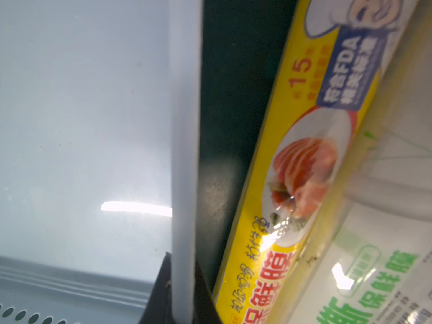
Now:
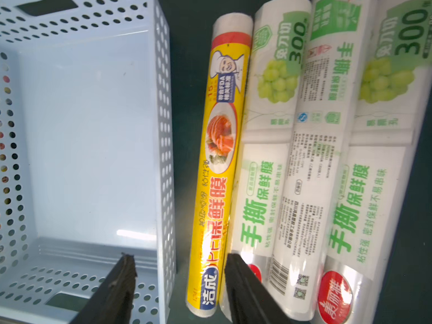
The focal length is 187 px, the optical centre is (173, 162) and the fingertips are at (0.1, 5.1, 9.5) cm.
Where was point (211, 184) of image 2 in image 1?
[266, 260]
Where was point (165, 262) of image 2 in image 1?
out of view
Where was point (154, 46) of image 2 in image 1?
out of view
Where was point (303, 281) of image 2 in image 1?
out of view
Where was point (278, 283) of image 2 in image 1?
out of view
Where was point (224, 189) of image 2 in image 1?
[288, 268]
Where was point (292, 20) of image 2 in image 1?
out of view
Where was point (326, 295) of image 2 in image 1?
out of view
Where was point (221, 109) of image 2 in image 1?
[325, 124]
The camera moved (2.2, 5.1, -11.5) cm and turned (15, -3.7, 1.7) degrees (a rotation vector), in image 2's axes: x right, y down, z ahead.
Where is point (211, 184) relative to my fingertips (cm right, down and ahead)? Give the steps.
Same point in image 1: (266, 260)
Lens distortion: small
Corrected for the turn = (266, 260) rotated by (-15, 3.7, -1.7) degrees = (308, 337)
Parallax in y = 337 - 184 = 153 px
Pixels from centre = 337 - 162 = 175 px
Depth = (focal length × move down - pixels from centre × move ahead) / parallax = (187 × 5.1 - 175 × (-11.5)) / 153 = (953.7 - (-2012.5)) / 153 = 2966.2 / 153 = 19.4 cm
Right of the camera ≈ 3.9 cm
Down from the camera ≈ 2.1 cm
Offset = (right, down, depth) - fingertips = (3.9, 2.1, 19.4) - (0.1, 5.1, 9.5) = (3.8, -3.0, 9.9) cm
Is that point where the fingertips would close? no
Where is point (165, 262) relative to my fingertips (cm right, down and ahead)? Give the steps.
Same point in image 1: out of view, so can't triangulate
Depth ≈ 18.0 cm
Right of the camera ≈ -0.7 cm
Down from the camera ≈ 9.0 cm
Offset = (right, down, depth) - fingertips = (-0.7, 9.0, 18.0) - (0.1, 5.1, 9.5) = (-0.8, 3.9, 8.5) cm
Is that point where the fingertips would close? no
